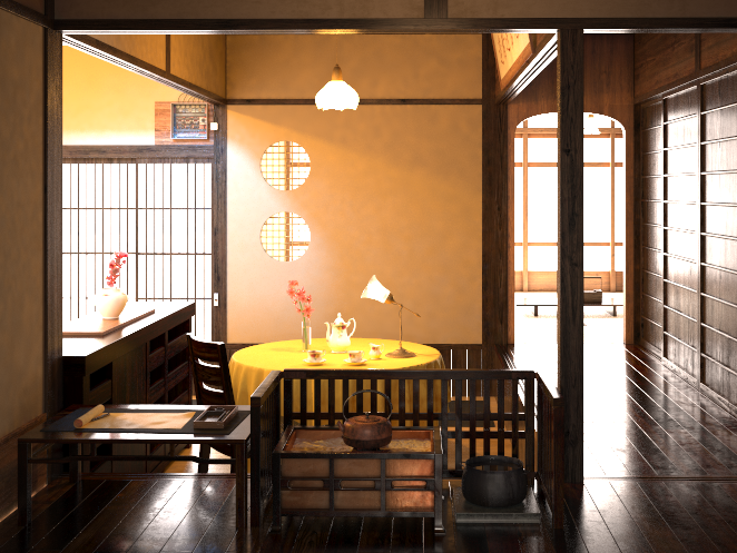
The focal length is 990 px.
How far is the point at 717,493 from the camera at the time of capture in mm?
4237

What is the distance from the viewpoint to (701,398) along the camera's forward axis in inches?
240

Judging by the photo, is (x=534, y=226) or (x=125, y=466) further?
(x=534, y=226)

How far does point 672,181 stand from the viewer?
695 cm

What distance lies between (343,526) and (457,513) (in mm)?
441

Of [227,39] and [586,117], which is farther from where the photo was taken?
[586,117]

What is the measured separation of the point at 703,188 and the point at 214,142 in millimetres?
4046

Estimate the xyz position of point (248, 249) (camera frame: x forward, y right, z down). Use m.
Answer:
(8.33, -1.00, -0.23)

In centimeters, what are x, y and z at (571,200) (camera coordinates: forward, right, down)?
(431, 90, -33)

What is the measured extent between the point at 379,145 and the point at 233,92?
1301mm

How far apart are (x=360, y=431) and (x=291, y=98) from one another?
483 cm

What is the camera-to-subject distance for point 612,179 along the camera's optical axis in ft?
40.1

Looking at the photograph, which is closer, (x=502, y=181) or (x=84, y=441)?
(x=84, y=441)

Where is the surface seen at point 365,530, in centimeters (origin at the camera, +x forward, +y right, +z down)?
(384, -1, 96)

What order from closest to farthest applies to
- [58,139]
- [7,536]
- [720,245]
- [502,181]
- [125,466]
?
1. [7,536]
2. [58,139]
3. [125,466]
4. [720,245]
5. [502,181]

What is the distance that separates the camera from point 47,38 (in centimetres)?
430

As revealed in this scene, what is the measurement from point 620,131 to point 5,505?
382 inches

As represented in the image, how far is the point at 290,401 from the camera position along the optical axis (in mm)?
4411

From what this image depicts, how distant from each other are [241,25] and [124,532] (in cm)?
215

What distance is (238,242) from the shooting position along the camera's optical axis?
8.34 meters

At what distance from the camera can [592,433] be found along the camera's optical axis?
5278mm

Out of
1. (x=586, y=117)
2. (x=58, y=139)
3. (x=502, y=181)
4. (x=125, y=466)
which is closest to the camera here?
(x=58, y=139)

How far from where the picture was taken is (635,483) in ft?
14.4
